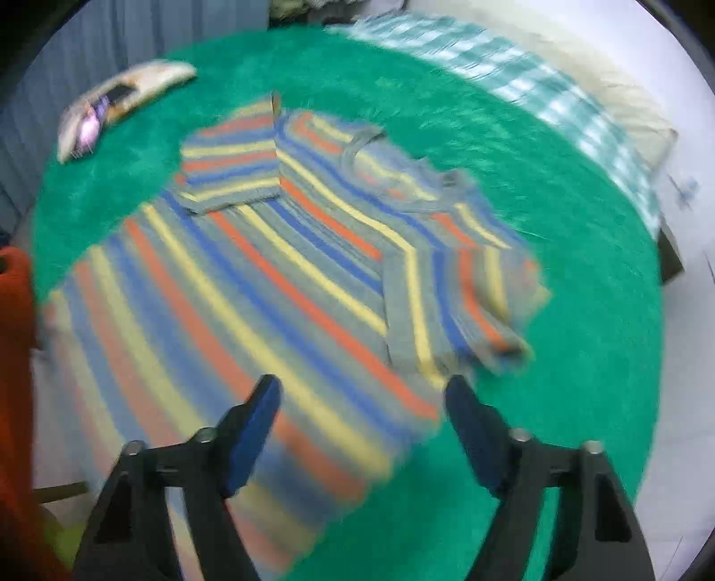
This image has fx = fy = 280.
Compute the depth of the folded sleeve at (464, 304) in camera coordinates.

0.246 m.

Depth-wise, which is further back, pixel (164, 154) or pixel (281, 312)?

Pixel (164, 154).

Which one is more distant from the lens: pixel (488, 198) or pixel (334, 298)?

Pixel (488, 198).

